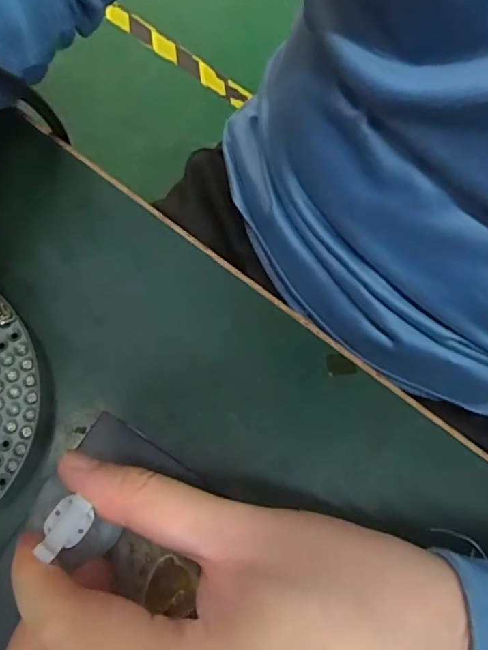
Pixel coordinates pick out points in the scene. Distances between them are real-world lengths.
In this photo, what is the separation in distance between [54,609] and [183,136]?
53.78 inches

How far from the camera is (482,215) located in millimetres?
269

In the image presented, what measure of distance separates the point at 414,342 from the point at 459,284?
49 millimetres

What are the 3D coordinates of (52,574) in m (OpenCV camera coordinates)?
(-0.052, 0.068, 0.126)

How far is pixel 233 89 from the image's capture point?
1.262m

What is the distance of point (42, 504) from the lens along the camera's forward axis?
0.164m

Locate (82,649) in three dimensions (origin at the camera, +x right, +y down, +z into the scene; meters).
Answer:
(-0.038, 0.076, 0.109)

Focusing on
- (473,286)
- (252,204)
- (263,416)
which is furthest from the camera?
(252,204)

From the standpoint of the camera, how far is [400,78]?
25.1 centimetres

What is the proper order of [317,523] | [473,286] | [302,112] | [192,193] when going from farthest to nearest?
[192,193] > [302,112] > [473,286] > [317,523]

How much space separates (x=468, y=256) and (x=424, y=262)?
22mm

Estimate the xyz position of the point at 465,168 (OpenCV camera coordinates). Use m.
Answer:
(0.101, -0.072, 0.256)

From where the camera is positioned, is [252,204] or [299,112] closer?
[299,112]

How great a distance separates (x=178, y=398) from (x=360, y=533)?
0.307ft

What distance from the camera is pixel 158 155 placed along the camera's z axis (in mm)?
1343

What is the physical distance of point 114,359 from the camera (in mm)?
216

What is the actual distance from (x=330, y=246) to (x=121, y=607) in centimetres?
26.3

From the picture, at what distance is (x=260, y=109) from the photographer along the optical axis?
1.301 ft

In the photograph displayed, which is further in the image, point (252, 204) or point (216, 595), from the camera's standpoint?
point (252, 204)

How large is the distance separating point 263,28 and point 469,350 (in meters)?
1.129

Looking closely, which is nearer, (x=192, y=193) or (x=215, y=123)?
(x=192, y=193)

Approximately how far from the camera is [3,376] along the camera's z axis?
18.8cm

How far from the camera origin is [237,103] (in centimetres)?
123.2
